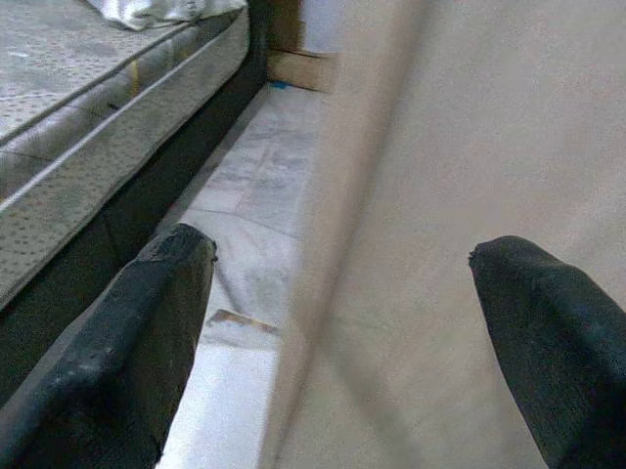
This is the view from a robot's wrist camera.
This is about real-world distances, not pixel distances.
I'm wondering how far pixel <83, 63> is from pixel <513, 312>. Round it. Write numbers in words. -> ninety-four centimetres
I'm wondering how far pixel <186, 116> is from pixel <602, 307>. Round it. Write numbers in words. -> one hundred ten centimetres
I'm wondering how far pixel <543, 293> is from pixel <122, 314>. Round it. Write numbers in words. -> seven centimetres
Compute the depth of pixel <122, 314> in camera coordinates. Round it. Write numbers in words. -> six centimetres
